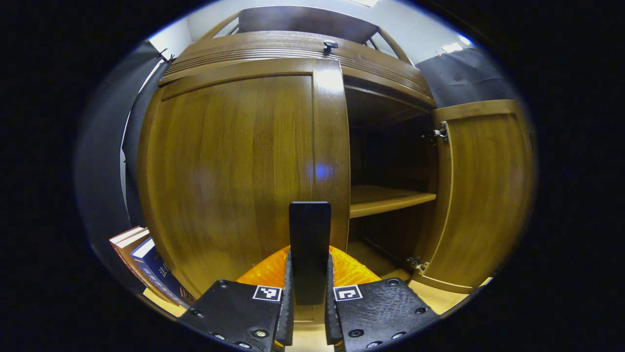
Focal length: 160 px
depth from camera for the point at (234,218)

5 inches

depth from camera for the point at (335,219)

6 inches

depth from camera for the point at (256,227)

5 inches

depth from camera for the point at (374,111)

12 inches

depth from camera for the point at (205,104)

5 inches

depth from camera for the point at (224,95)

5 inches

